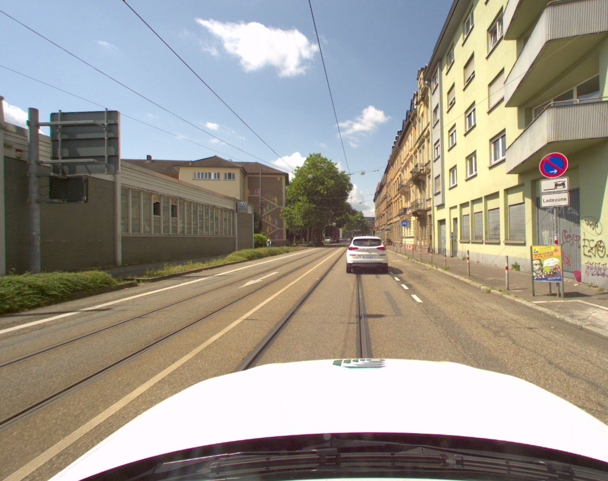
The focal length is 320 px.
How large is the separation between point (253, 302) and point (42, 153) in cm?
1352

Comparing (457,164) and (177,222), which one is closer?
(457,164)

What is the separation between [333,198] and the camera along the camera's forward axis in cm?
6153

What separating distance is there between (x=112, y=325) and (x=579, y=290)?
10660 mm

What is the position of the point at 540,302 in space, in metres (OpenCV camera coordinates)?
(5.34, 1.38, 6.50)

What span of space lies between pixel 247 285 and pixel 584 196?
10.8 metres

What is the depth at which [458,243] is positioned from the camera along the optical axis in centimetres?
1978

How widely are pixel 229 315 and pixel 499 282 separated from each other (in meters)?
8.07

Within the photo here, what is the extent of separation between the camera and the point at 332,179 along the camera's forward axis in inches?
2286

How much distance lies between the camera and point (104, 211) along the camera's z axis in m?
18.9

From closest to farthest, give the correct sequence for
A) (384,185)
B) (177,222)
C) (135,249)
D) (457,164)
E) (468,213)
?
1. (468,213)
2. (457,164)
3. (135,249)
4. (177,222)
5. (384,185)

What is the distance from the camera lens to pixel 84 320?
278 inches

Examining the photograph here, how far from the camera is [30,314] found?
810 centimetres

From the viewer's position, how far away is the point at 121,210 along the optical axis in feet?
65.4

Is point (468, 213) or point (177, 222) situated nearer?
point (468, 213)

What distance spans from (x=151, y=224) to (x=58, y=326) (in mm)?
17157

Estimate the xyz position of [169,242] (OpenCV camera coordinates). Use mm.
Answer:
(-9274, 149, 24700)

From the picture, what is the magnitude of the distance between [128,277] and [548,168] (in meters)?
15.2

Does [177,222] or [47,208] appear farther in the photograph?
[177,222]

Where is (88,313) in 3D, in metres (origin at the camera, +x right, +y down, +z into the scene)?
(-4.57, 1.55, 7.87)

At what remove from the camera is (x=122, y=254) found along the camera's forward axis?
20102 millimetres

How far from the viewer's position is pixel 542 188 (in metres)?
7.05

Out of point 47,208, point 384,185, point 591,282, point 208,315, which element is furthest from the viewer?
point 384,185
